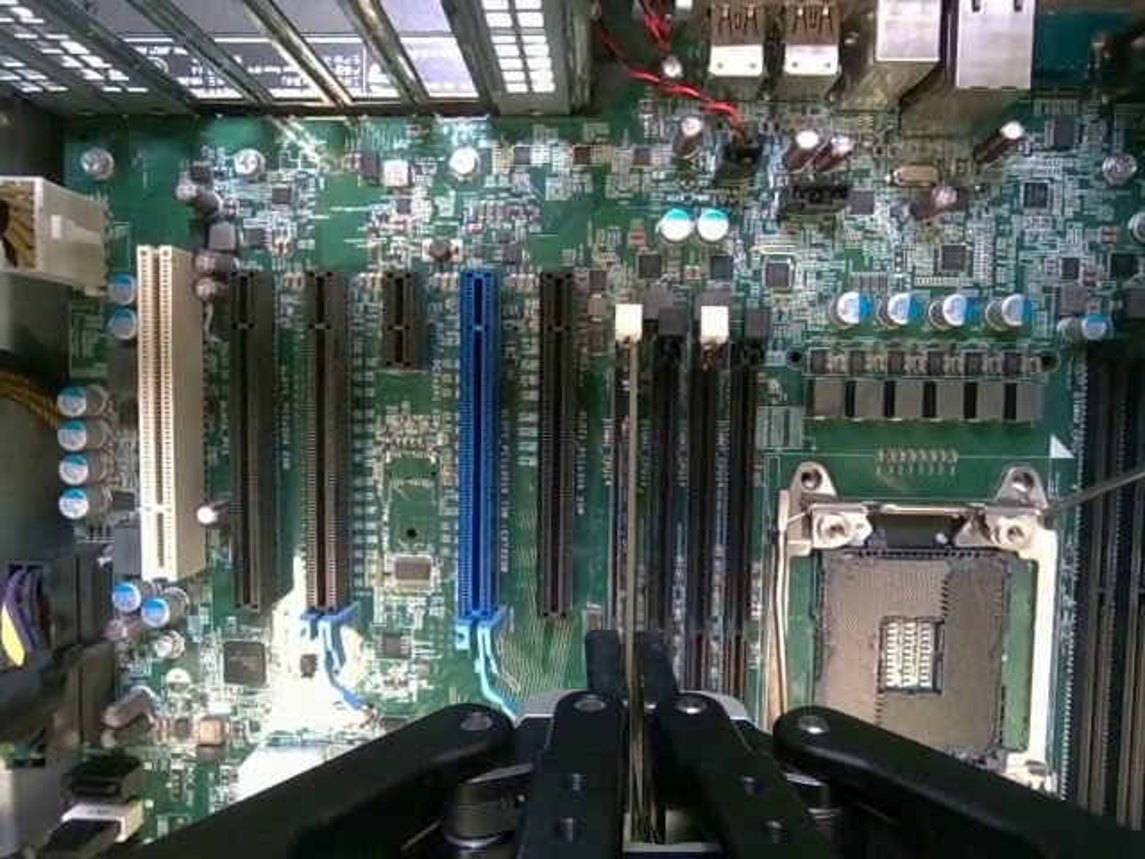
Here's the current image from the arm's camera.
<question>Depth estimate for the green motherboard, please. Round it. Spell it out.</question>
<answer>Seven inches.</answer>
